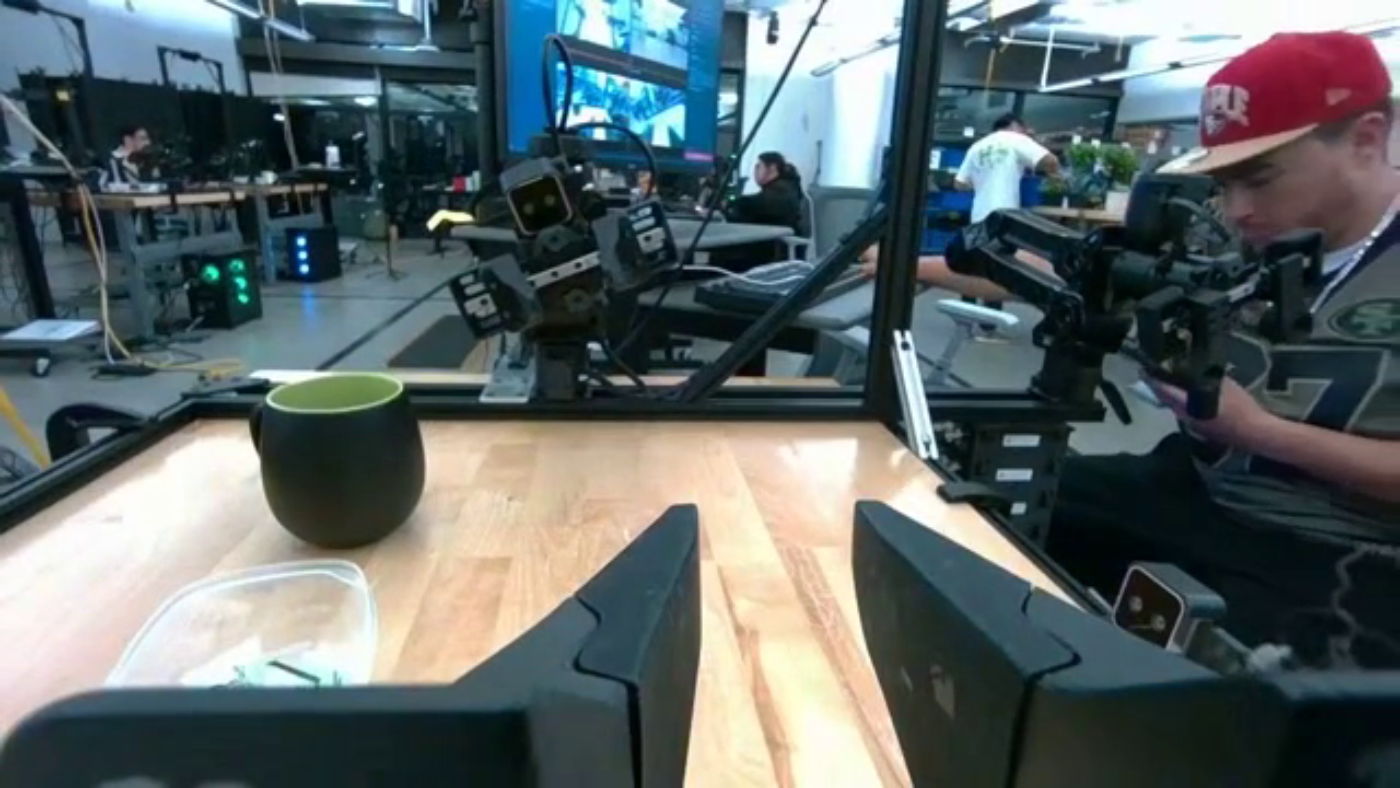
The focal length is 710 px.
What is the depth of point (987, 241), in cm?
81.5
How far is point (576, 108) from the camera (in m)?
1.28
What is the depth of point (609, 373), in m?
0.85
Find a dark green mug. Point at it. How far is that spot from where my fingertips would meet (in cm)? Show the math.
Where the fingertips would meet: pixel (771, 524), depth ≈ 11.0 cm
Dark green mug: pixel (337, 438), depth ≈ 45.0 cm
Ahead = object depth - fingertip depth = 45.0 - 11.0 = 34.0 cm
Right of the fingertips ≈ -24.5 cm
Down from the fingertips ≈ 0.5 cm
Total distance = √(ahead² + right² + down²) = √(34.0² + (-24.5)² + 0.5²) = 41.9 cm
